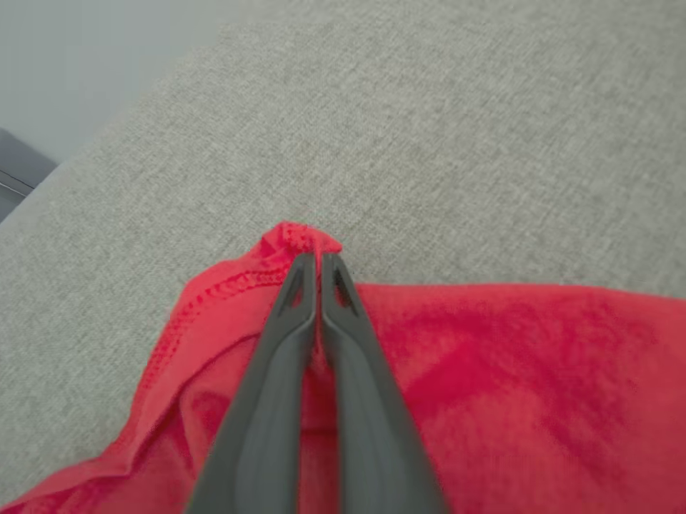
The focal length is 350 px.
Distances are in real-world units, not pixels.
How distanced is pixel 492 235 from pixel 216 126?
11.7cm

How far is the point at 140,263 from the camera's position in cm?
12.2

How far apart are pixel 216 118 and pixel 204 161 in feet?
0.076

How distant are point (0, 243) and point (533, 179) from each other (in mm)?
220

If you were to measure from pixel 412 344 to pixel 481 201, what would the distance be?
53 mm

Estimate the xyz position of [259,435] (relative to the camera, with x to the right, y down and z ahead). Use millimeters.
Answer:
(-14, 29, 56)

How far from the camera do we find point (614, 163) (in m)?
0.120

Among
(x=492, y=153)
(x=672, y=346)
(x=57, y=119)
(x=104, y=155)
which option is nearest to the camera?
(x=672, y=346)

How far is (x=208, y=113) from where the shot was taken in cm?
14.7

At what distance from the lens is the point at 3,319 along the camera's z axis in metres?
0.121

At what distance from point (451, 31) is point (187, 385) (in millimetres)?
167

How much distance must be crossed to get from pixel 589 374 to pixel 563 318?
0.015 meters

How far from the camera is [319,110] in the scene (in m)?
0.138

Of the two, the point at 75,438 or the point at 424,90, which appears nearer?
the point at 75,438

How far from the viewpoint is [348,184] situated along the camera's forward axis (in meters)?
0.124

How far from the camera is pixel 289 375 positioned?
6.8 cm

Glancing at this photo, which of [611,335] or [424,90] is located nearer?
[611,335]

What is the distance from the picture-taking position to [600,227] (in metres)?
0.113

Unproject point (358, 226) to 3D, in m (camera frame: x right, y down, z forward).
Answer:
(0.005, -0.010, 0.118)

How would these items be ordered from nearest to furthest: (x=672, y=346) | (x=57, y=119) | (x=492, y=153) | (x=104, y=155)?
(x=672, y=346), (x=492, y=153), (x=104, y=155), (x=57, y=119)

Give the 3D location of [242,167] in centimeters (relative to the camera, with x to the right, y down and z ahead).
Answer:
(-3.9, -3.5, 13.2)

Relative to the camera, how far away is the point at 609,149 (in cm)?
12.1
